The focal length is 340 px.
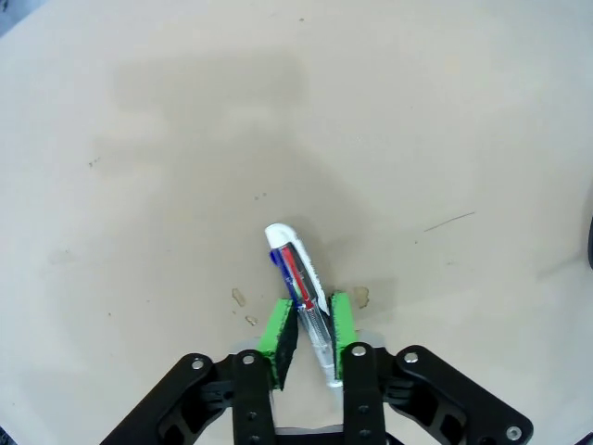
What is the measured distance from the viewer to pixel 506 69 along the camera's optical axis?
0.410 feet

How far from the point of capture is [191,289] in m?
0.150

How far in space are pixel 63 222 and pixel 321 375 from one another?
0.156 meters

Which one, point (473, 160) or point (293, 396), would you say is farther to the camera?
point (293, 396)

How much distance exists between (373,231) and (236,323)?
78mm

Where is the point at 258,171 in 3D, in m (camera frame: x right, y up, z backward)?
(-0.015, 0.023, -0.135)

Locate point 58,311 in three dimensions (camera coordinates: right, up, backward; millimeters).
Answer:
(-133, -48, -151)

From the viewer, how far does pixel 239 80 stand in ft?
0.403

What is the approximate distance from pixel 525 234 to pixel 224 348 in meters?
0.172

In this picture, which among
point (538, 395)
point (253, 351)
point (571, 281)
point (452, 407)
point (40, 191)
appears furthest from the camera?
point (538, 395)

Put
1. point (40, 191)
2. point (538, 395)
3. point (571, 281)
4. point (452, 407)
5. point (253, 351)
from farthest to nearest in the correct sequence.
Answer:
1. point (538, 395)
2. point (571, 281)
3. point (40, 191)
4. point (253, 351)
5. point (452, 407)

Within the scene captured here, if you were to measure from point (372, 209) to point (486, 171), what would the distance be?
2.38 inches

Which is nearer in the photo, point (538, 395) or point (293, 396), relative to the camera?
point (293, 396)

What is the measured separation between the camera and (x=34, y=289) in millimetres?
146

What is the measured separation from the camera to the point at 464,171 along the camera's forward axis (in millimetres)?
140

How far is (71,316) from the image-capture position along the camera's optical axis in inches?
5.99

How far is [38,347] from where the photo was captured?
159 millimetres

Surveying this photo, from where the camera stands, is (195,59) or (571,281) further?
(571,281)

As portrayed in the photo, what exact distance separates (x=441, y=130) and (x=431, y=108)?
0.011 m

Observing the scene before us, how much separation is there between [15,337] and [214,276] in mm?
157

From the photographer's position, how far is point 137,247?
14.2cm

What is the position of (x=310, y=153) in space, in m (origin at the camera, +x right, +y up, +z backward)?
(0.006, 0.030, -0.134)

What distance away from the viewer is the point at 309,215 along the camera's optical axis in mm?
142
